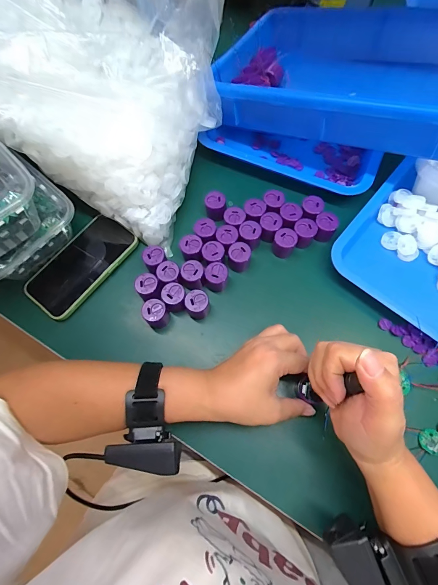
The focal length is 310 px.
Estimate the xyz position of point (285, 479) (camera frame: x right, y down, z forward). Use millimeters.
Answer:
(68, 191, 315)

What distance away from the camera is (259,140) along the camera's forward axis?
494 mm

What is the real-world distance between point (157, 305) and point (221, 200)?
0.550 ft

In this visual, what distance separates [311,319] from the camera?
41.5 centimetres

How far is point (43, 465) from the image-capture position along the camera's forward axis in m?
0.262

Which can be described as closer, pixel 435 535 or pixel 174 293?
pixel 435 535

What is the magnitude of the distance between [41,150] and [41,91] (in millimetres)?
60

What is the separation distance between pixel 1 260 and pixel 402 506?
1.483 ft

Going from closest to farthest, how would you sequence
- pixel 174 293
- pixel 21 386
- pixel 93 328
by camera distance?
pixel 21 386
pixel 174 293
pixel 93 328

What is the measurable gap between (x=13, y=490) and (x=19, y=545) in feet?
0.113

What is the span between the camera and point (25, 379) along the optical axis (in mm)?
286

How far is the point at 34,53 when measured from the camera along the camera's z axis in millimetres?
326

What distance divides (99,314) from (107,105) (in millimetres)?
252

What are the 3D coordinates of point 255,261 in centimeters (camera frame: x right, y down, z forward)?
(5.0, -4.2, 42.1)

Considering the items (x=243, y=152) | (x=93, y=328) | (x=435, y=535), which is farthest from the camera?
(x=243, y=152)

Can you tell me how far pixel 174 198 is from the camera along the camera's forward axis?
411 millimetres

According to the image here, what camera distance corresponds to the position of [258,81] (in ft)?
1.464

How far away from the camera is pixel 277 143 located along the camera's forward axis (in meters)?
0.491

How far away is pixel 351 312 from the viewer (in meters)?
0.399

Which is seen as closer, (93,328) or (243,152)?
(93,328)

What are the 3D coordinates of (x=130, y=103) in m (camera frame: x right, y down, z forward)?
(-0.102, -0.216, 0.353)

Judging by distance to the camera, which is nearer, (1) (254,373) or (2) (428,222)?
(1) (254,373)

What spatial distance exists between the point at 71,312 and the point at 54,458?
0.561 feet
